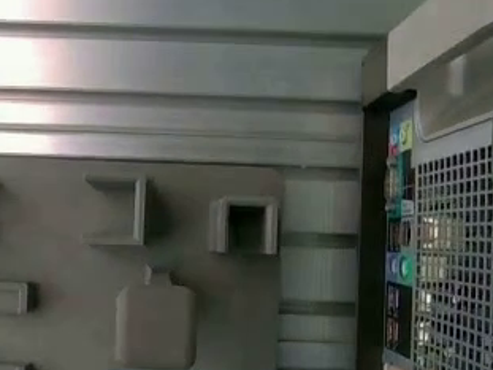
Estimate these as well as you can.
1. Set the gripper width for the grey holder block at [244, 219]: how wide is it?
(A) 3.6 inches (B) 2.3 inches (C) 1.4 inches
C
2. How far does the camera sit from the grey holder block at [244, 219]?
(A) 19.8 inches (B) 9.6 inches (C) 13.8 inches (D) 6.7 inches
C
